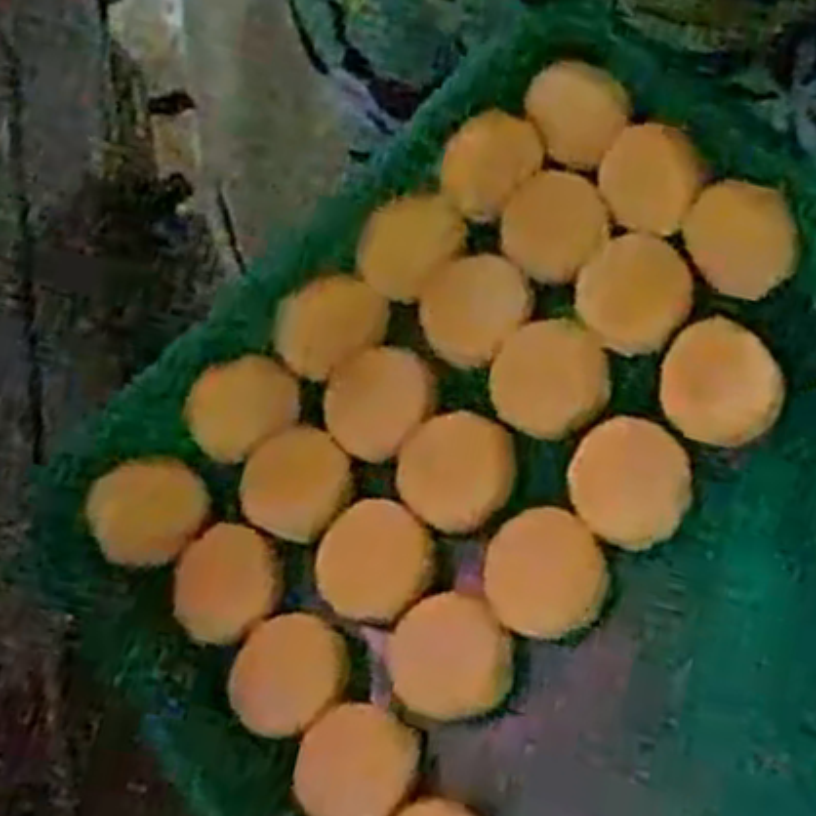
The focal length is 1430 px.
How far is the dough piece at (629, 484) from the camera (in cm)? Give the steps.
Edges: (628, 415), (628, 551)
Actual size ≈ 4.3 cm
Apparent size = 551 - 415 = 136 px
Distance = focal length · actual size / apparent size = 1430 · 4.3 / 136 = 45.2 cm
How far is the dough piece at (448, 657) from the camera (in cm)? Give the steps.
Edges: (449, 591), (449, 724)
Actual size ≈ 4.3 cm
Apparent size = 724 - 591 = 133 px
Distance = focal length · actual size / apparent size = 1430 · 4.3 / 133 = 46.2 cm
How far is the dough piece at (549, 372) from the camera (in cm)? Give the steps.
Edges: (549, 318), (549, 441)
Actual size ≈ 4.1 cm
Apparent size = 441 - 318 = 123 px
Distance = focal length · actual size / apparent size = 1430 · 4.1 / 123 = 47.7 cm
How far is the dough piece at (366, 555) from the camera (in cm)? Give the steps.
Edges: (373, 499), (373, 626)
Actual size ≈ 4.3 cm
Apparent size = 626 - 499 = 127 px
Distance = focal length · actual size / apparent size = 1430 · 4.3 / 127 = 48.4 cm
